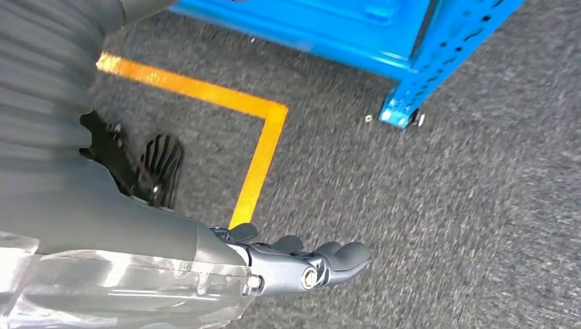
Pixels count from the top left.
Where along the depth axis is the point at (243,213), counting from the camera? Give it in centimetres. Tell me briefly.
The point at (243,213) appears at a camera distance of 73.5 centimetres.

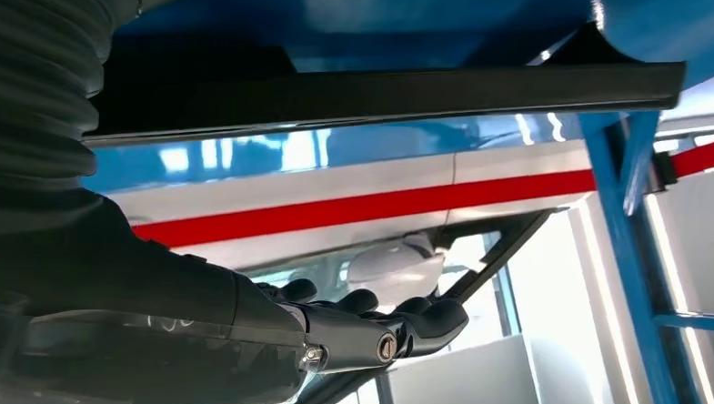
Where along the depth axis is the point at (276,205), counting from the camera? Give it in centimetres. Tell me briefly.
The point at (276,205) appears at a camera distance of 50.5 centimetres.

